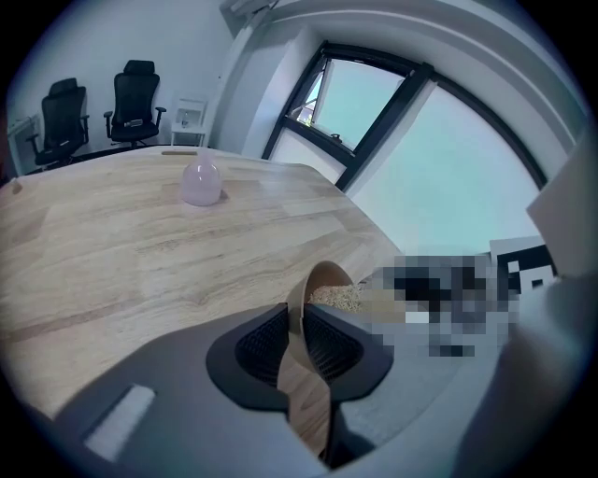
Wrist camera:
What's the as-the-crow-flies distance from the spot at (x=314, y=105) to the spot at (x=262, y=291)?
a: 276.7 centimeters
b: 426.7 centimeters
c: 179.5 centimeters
c: 179.5 centimeters
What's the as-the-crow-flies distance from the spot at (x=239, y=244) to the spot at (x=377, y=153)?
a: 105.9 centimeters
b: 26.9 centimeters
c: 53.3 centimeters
a: 105.9 centimeters
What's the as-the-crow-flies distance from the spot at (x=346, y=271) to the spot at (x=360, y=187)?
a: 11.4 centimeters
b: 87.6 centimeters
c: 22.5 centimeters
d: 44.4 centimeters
b: 87.6 centimeters
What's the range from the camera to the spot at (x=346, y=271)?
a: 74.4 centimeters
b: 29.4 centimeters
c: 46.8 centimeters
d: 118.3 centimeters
b: 29.4 centimeters
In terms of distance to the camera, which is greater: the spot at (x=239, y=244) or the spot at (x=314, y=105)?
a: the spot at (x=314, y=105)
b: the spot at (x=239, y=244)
a: the spot at (x=314, y=105)
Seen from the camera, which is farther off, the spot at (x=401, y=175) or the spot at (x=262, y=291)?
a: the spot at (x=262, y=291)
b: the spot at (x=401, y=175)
b: the spot at (x=401, y=175)
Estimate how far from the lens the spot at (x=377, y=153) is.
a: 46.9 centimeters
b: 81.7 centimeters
b: 81.7 centimeters
